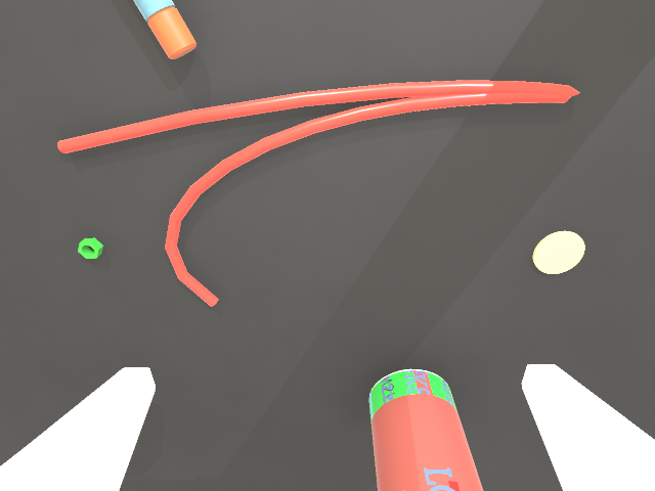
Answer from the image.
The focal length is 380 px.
Find the left/right offset of the spot at pixel <541, 44> relative to the tips of the gripper. [cm] Use a full sentence.
Centering the tool tip on the spot at pixel <541, 44> calls for a sideways translation of 8.3 cm to the right.
Find the left/right offset of the nut relative to the tips of the gripper. [cm] Use a full sentence.
Centering the tool tip on the nut calls for a sideways translation of 13.0 cm to the left.
Find the left/right offset of the coin relative to the tips of the gripper. [cm] Use a full sentence.
Centering the tool tip on the coin calls for a sideways translation of 11.6 cm to the right.
Find the left/right offset of the spot at pixel <173, 467> relative to the tips of the gripper. [cm] Use a full sentence.
Centering the tool tip on the spot at pixel <173, 467> calls for a sideways translation of 12.4 cm to the left.
Find the left/right offset of the spot at pixel <97, 143> relative to the tips of the gripper. [cm] Use a full sentence.
Centering the tool tip on the spot at pixel <97, 143> calls for a sideways translation of 10.6 cm to the left.
After going 20 cm forward, am I still short of the coin? (Y/N)
N
